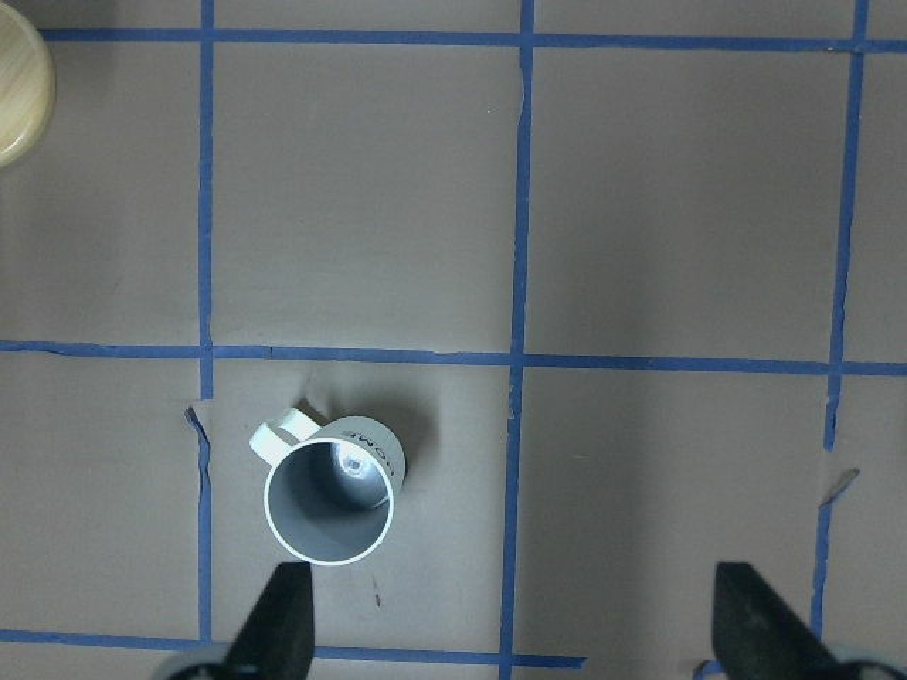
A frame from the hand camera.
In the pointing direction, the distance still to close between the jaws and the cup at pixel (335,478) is 347 millimeters.
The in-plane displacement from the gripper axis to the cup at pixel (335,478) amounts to 111 millimeters left and 89 millimeters down.
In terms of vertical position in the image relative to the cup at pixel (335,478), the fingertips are further down.
